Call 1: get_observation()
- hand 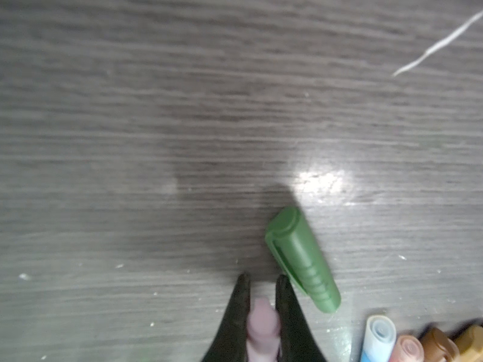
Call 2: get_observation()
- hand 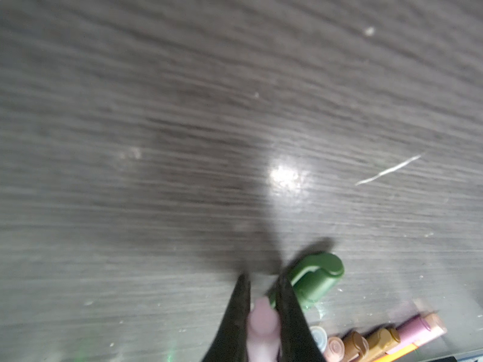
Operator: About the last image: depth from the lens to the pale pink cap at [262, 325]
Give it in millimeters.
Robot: 78 millimetres.
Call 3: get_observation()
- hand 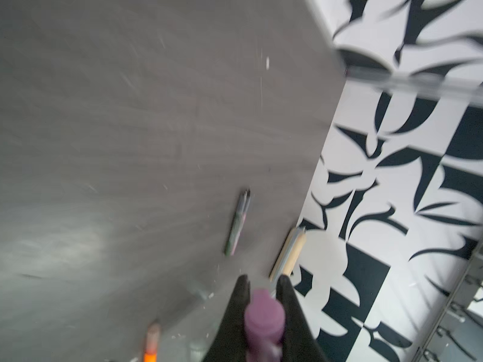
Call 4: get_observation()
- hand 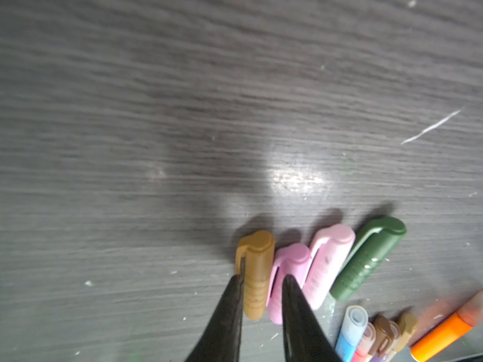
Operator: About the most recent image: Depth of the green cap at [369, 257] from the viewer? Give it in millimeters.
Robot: 100 millimetres.
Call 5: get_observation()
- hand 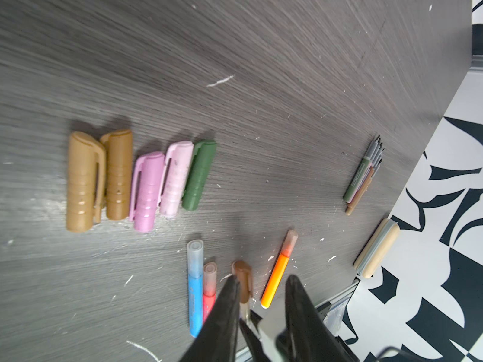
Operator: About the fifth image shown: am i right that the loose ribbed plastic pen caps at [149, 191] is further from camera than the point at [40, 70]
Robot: Yep.
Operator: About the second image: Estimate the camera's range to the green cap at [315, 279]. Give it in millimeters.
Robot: 89 millimetres.
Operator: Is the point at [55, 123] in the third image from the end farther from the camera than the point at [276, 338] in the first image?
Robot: Yep.
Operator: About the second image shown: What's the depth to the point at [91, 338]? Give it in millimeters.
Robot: 113 millimetres.
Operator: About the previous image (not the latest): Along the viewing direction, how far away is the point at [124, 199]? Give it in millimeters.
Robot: 78 millimetres.
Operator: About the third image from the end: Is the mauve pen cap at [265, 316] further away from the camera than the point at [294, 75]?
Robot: Nope.
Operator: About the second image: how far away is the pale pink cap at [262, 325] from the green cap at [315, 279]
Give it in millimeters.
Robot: 30 millimetres.
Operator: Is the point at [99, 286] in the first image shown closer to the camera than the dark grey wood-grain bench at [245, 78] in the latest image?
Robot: Yep.
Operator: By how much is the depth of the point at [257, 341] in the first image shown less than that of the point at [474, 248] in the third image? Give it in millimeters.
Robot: 387 millimetres.
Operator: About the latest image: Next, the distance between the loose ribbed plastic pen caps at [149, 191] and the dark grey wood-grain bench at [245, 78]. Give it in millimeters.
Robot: 112 millimetres.
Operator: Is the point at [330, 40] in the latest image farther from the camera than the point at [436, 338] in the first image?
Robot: Yep.
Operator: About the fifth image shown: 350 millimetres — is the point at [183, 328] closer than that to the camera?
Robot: Yep.
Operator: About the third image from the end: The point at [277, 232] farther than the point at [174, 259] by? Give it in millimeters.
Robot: 281 millimetres.
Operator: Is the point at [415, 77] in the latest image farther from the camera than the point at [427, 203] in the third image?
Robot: Nope.
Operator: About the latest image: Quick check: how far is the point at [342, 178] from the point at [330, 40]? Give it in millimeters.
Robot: 203 millimetres.
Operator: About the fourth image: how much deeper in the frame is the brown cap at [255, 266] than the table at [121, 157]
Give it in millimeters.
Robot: 22 millimetres.
